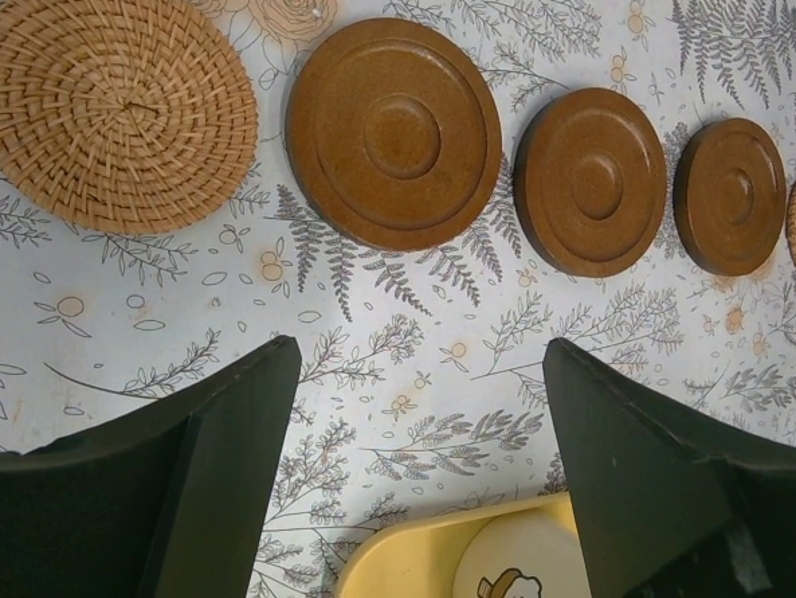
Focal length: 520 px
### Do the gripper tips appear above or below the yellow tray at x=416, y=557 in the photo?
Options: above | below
above

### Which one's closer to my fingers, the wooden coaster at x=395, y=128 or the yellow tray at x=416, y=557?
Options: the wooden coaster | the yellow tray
the wooden coaster

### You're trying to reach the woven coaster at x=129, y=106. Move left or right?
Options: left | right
left

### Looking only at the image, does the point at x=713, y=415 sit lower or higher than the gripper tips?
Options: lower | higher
lower

